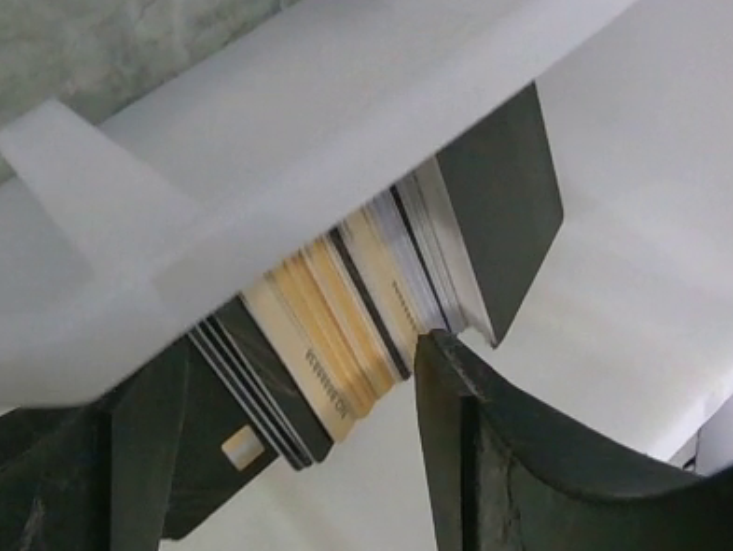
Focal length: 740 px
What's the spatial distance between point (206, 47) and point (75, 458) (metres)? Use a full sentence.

Point (206, 47) and point (75, 458) sit about 0.097m from each other.

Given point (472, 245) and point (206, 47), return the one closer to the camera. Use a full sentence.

Out of point (472, 245) and point (206, 47), closest to the camera is point (206, 47).

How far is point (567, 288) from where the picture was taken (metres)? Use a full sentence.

The distance from the camera to point (567, 288) is 0.213m.

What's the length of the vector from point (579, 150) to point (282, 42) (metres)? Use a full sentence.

The distance of point (579, 150) from point (282, 42) is about 0.096m.

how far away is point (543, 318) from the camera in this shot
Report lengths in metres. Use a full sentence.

Seen from the camera, point (543, 318) lies at a depth of 0.209m.

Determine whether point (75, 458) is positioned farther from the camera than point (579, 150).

no

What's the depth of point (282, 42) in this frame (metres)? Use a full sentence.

The camera sees point (282, 42) at a depth of 0.147m.

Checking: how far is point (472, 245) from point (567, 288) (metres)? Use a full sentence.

Point (472, 245) and point (567, 288) sit about 0.044m from each other.

